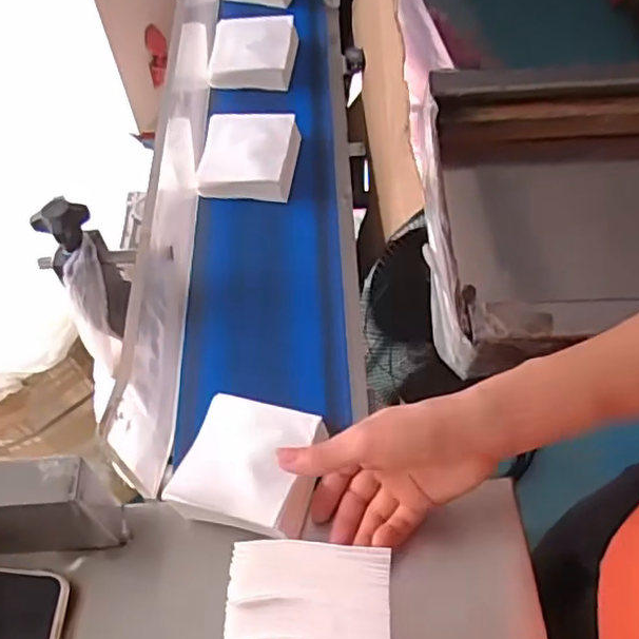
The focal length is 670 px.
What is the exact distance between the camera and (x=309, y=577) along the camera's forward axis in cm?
38.6

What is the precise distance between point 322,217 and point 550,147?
0.780 ft

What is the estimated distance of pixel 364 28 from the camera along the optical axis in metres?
0.799

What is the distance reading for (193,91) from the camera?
801mm

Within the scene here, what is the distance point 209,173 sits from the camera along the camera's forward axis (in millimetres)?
672

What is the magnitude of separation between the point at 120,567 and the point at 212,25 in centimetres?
65.4

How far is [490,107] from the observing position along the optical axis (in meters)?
0.655

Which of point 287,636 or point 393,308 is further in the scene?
point 393,308

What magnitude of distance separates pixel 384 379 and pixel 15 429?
2.198ft

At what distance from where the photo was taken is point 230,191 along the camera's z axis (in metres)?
0.685

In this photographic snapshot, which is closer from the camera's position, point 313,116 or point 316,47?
point 313,116

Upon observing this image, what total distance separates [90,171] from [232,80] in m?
1.381

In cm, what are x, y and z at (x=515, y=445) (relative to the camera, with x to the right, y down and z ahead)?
(12.1, 7.9, 41.1)

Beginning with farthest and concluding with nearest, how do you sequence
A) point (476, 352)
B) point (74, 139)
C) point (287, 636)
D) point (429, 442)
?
point (74, 139)
point (476, 352)
point (429, 442)
point (287, 636)

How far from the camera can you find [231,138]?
2.330ft

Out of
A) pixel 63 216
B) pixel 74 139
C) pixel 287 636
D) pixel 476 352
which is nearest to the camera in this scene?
pixel 287 636

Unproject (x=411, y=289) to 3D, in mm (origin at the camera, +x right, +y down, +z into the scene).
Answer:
(141, -44, 1025)

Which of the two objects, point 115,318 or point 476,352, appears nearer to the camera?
point 476,352

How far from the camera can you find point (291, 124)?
0.707 metres

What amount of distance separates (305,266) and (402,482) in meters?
0.307

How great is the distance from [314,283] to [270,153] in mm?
138

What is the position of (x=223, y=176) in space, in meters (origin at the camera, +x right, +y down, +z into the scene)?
(-0.095, -0.139, 0.667)

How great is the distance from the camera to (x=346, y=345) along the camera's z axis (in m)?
0.700
